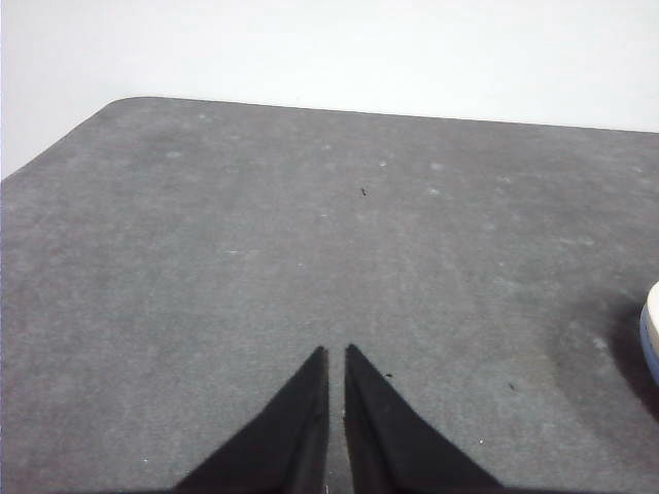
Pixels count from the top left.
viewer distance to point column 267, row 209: 0.433 m
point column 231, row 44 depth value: 0.651 m
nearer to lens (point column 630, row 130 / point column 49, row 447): Point column 49, row 447
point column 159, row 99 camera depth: 0.691 m
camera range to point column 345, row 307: 0.324 m
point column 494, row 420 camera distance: 0.255 m
